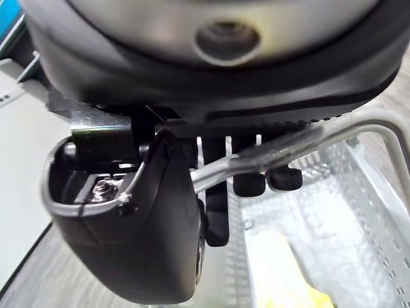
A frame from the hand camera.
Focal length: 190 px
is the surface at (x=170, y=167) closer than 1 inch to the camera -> No.
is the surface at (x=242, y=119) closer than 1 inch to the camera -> No.
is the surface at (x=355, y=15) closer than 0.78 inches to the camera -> No.
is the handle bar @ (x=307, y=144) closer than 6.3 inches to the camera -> Yes.
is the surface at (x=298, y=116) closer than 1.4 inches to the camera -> No.
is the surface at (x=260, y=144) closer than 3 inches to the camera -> No.
